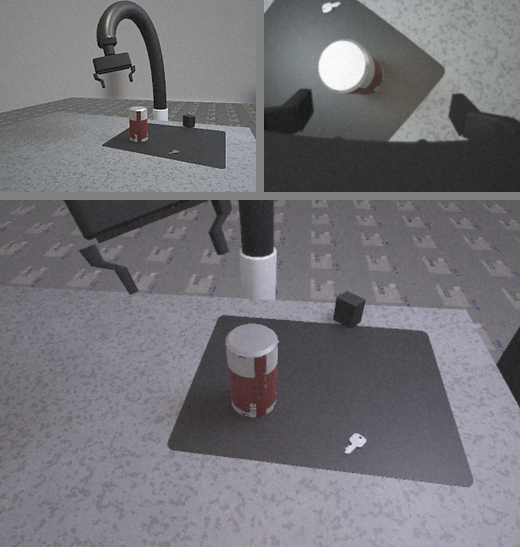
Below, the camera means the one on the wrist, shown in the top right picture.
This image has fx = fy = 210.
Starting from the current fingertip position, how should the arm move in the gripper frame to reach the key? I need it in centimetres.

10.5 cm to the left / 6.8 cm up / 27.7 cm forward

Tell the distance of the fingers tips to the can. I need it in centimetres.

10.8 cm

